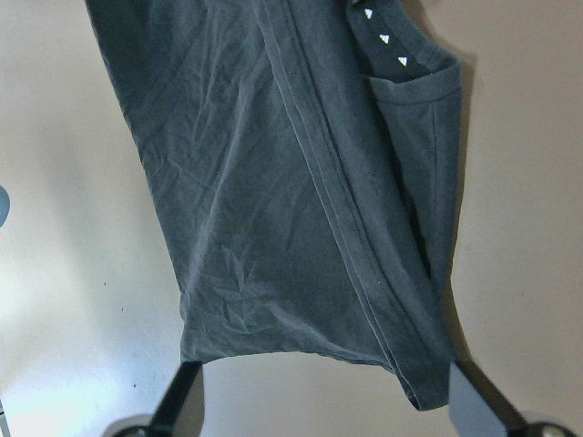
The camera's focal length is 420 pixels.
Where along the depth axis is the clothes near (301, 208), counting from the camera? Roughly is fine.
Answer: The camera sees the clothes near (301, 208) at a depth of 35 cm.
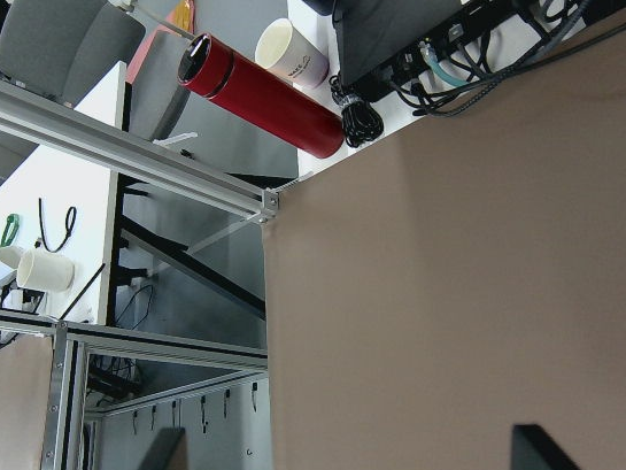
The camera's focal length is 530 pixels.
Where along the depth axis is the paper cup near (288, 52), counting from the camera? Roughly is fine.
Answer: The camera sees the paper cup near (288, 52) at a depth of 76 cm.
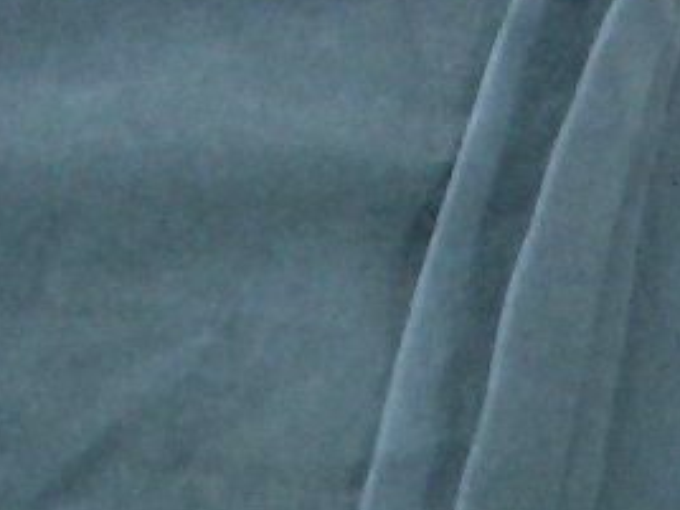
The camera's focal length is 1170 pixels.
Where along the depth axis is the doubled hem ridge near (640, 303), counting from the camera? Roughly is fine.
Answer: The camera sees the doubled hem ridge near (640, 303) at a depth of 19 cm.
